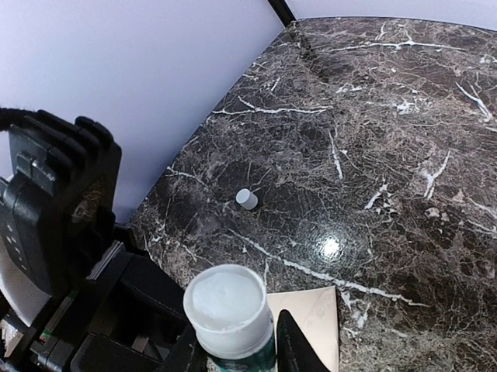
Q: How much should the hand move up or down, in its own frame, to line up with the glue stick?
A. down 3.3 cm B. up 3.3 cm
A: B.
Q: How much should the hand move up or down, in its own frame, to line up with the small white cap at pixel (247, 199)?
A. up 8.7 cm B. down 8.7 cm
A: B.
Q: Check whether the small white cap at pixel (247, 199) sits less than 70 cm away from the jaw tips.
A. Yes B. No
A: A.
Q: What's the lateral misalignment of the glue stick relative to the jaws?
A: Left 0.4 cm.
